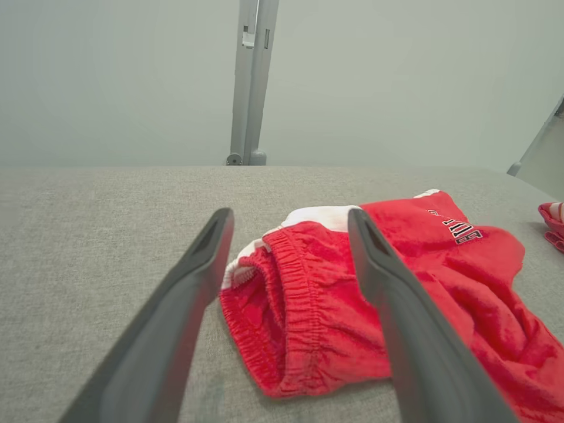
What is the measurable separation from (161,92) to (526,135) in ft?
3.768

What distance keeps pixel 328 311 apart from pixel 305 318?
14mm

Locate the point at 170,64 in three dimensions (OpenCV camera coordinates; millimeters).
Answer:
(-210, -279, 527)

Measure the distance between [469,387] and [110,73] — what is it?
63.9 centimetres

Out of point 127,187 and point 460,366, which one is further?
point 127,187

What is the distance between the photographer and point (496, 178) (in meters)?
0.513

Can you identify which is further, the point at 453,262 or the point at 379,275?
the point at 453,262

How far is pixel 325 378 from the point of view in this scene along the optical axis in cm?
14.5

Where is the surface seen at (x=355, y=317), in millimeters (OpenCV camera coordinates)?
(39, 57, 156)

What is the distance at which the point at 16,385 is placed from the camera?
141mm

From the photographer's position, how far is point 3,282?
0.182 meters

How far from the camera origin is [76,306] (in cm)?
18.0

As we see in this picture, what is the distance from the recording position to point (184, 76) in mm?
547

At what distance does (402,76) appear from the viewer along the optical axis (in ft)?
2.272

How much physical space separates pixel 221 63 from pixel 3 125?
1.385 feet

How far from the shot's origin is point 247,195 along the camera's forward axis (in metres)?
0.314

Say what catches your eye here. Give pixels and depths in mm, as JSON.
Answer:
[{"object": "garment", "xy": [309, 317], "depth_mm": 149}]
